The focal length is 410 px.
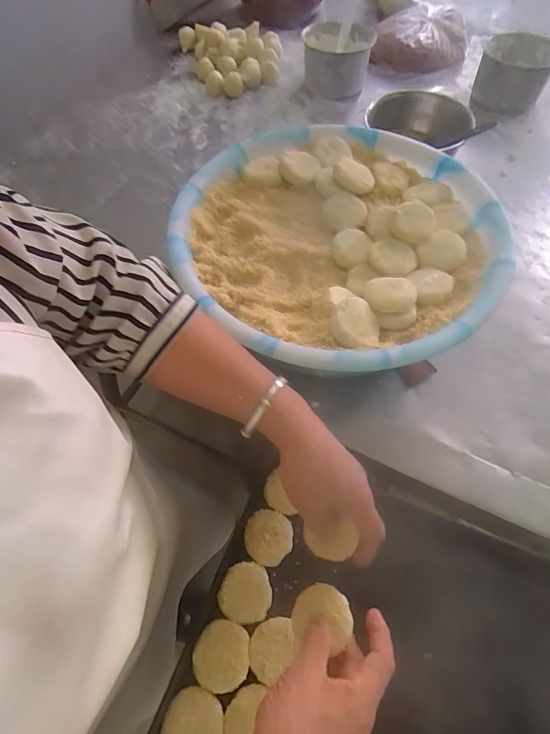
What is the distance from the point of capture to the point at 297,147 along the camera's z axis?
0.600 meters

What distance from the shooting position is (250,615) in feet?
1.410

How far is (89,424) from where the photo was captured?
27.3 cm

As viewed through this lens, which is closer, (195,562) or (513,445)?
(513,445)

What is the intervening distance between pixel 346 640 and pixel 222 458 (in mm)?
807

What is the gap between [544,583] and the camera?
458mm

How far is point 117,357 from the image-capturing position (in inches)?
13.87

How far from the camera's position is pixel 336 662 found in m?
0.359

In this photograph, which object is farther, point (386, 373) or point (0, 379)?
point (386, 373)

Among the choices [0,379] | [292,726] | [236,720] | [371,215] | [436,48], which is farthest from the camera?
[436,48]

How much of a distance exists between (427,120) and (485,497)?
642 mm

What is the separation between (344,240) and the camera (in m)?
0.518

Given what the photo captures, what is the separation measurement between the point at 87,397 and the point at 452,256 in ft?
1.428

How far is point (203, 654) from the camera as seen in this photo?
1.350 ft

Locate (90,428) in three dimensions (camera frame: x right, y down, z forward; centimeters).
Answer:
(-12.4, 4.1, 27.3)

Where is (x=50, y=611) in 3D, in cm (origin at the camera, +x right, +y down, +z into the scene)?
(-12.0, 13.1, 21.7)

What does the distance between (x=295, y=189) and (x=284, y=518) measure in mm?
440

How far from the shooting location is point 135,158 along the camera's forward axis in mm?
801

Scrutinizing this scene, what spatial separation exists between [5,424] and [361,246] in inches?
16.84

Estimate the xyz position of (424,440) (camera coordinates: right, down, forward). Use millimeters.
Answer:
(186, 91, 503)

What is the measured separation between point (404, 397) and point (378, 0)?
1.096 m

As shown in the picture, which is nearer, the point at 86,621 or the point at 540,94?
the point at 86,621

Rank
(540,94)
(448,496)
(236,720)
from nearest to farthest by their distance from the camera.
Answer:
(236,720), (448,496), (540,94)
